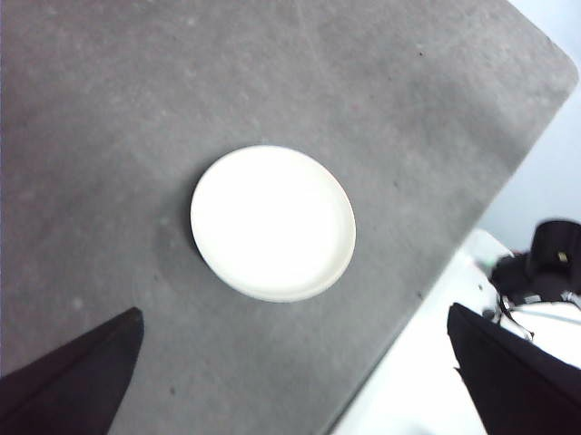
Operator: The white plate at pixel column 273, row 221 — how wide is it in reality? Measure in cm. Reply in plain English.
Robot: The true width of the white plate at pixel column 273, row 221 is 20.3 centimetres.
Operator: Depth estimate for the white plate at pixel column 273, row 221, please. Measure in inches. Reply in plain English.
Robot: In camera coordinates, the white plate at pixel column 273, row 221 has a depth of 20.4 inches.
